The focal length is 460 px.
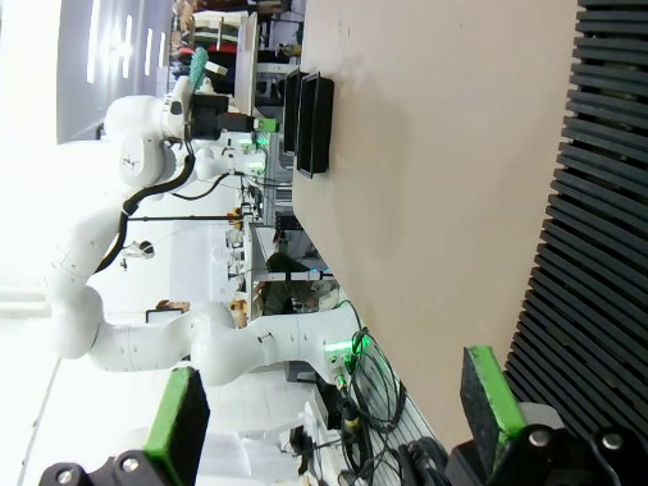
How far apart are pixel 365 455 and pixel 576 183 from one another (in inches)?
37.96

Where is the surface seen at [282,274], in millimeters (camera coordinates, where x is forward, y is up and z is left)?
(2796, -189, 253)

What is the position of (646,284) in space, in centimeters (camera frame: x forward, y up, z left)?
(18.5, -2.0, -15.4)

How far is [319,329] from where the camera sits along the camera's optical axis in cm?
106.0

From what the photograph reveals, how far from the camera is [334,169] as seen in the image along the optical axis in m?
0.78

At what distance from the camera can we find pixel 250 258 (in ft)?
8.83

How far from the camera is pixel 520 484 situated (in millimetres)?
84

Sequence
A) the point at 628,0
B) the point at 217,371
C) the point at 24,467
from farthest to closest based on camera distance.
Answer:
1. the point at 24,467
2. the point at 217,371
3. the point at 628,0

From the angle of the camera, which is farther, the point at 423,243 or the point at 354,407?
the point at 354,407

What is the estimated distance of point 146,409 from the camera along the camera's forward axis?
10.647 feet

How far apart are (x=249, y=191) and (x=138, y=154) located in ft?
6.78

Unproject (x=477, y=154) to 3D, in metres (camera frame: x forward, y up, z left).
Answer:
(0.366, 0.074, -0.126)

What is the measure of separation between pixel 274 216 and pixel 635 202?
256.0 cm

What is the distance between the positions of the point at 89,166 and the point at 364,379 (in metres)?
3.70

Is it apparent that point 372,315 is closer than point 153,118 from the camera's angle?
Yes

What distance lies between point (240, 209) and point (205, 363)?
6.687 ft

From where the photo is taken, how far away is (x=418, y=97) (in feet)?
1.53

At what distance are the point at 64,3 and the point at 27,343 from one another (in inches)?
121.48

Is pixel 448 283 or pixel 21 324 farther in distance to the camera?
pixel 21 324

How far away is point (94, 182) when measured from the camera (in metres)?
3.86

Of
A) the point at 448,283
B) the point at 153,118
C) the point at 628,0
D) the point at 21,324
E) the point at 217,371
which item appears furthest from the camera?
the point at 21,324

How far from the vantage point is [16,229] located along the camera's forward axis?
147.07 inches

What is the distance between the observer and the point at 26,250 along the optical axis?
12.518 feet
